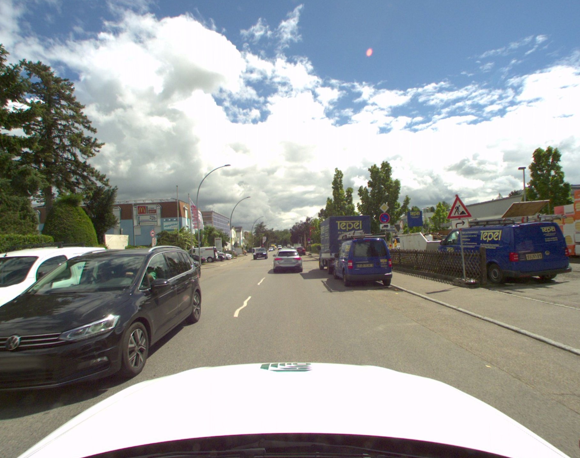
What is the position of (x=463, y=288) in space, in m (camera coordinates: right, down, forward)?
(5.34, 1.83, 9.63)

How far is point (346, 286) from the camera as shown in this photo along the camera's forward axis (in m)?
11.6

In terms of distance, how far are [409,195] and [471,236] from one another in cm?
1923

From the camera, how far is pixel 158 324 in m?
4.42

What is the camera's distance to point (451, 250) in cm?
1152

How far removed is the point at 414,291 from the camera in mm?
9714

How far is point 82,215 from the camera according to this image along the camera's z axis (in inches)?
543

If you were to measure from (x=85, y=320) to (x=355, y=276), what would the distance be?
897 centimetres

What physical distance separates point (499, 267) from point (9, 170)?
17.7 m

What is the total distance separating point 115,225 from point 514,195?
212ft

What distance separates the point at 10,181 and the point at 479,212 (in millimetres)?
76107

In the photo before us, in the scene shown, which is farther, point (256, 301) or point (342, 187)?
point (342, 187)

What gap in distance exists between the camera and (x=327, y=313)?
710 cm

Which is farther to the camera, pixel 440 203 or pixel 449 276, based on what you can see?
pixel 440 203

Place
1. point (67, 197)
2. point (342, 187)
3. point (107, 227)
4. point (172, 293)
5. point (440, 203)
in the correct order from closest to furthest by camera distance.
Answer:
point (172, 293)
point (67, 197)
point (107, 227)
point (342, 187)
point (440, 203)

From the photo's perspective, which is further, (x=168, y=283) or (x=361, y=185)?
(x=361, y=185)

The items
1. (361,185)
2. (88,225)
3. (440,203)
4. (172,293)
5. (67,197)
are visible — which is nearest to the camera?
(172,293)

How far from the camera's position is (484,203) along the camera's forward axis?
65.7 metres

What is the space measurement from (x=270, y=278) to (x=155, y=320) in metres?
11.0

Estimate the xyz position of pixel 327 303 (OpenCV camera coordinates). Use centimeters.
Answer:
(102, 202, 837)

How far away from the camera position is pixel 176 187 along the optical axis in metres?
31.0

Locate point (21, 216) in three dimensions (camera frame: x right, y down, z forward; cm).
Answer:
(-2902, -131, 3265)

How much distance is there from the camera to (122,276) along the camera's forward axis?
6045 mm
